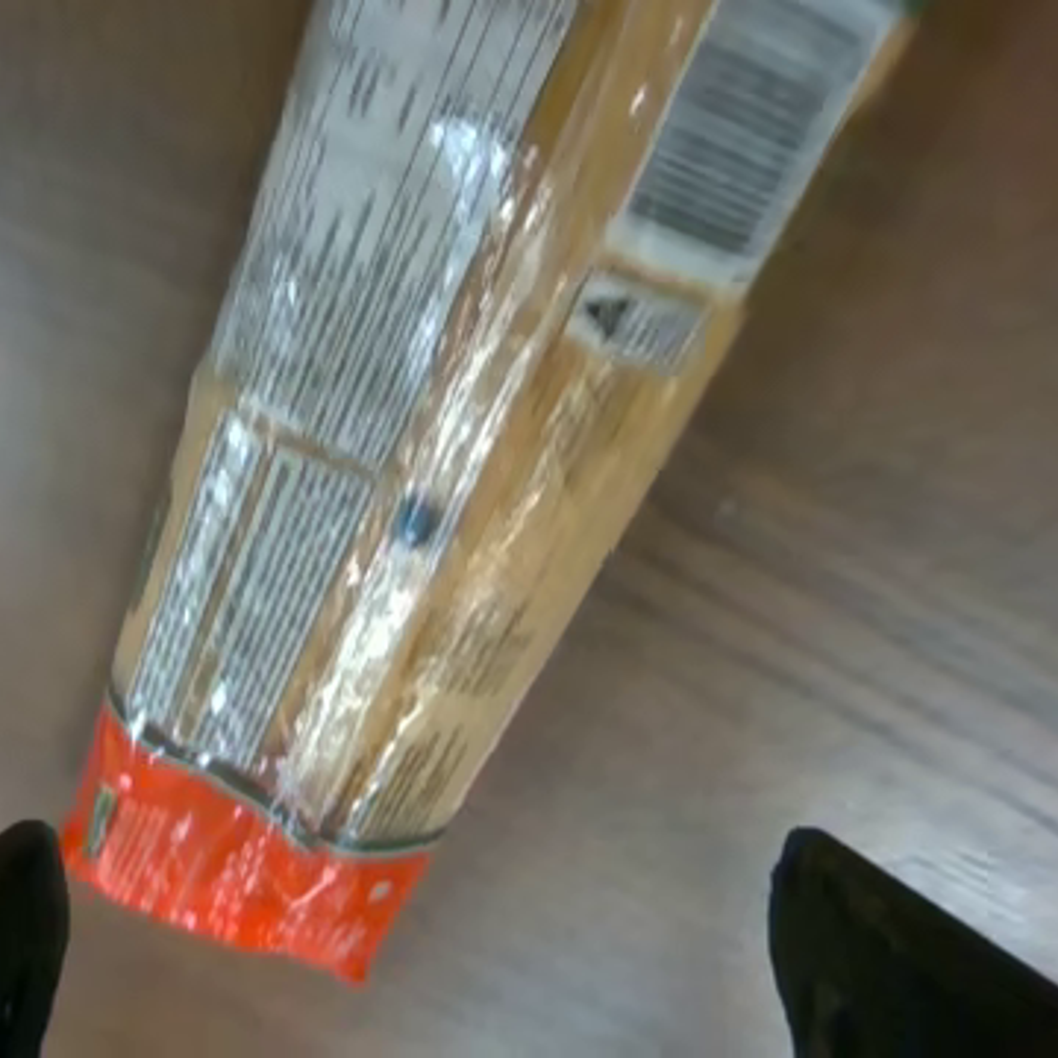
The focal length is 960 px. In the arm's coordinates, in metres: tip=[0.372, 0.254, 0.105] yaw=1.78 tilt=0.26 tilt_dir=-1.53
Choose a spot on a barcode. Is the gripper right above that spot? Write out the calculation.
Barcode: at (753, 121)
Spot straight below the gripper: (542, 542)
Gap right in the picture ~ 0.027 m
Gap up in the picture ~ 0.071 m
Picture right, in the arm's axes = (cos(yaw), sin(yaw)) = (cos(1.78), sin(1.78)) = (-0.208, 0.978)
Picture up, in the arm's axes = (-sin(yaw), cos(yaw)) = (-0.978, -0.208)
Move = gap right * picture right + gap up * picture up = 0.027 * (-0.208, 0.978) + 0.071 * (-0.978, -0.208) = (-0.075, 0.012) m
Goal = tip + move = (0.372, 0.254) + (-0.075, 0.012) = (0.297, 0.266) m
Length of the move = sqrt((-0.075)**2 + 0.012**2) = 0.076 m
Lined up (within 0.02 m)? 0.076 >= 0.02, so no
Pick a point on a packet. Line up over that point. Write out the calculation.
Packet: at (424, 501)
Spot straight below the gripper: (542, 542)
Gap right in the picture ~ -0.022 m
Gap up in the picture ~ 0.008 m
Picture right, in the arm's axes = (cos(yaw), sin(yaw)) = (cos(1.78), sin(1.78)) = (-0.208, 0.978)
Picture up, in the arm's axes = (-sin(yaw), cos(yaw)) = (-0.978, -0.208)
Move = gap right * picture right + gap up * picture up = -0.022 * (-0.208, 0.978) + 0.008 * (-0.978, -0.208) = (-0.003, -0.023) m
Goal = tip + move = (0.372, 0.254) + (-0.003, -0.023) = (0.369, 0.231) m
Length of the move = sqrt((-0.003)**2 + (-0.023)**2) = 0.023 m
Lined up before the move (within 0.02 m)? 0.023 >= 0.02, so no
